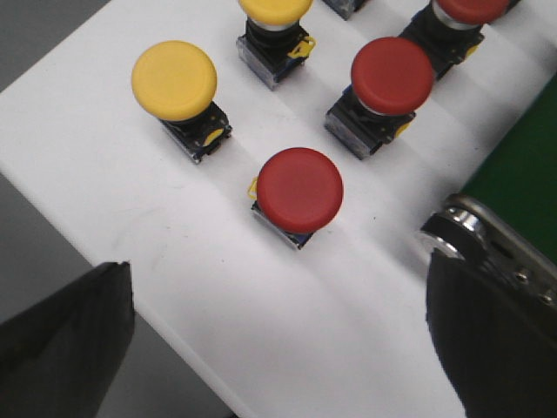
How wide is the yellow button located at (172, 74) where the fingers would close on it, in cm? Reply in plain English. The estimated width of the yellow button located at (172, 74) is 3.7 cm.
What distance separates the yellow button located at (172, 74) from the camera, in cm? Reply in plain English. The picture puts the yellow button located at (172, 74) at a depth of 19.1 cm.
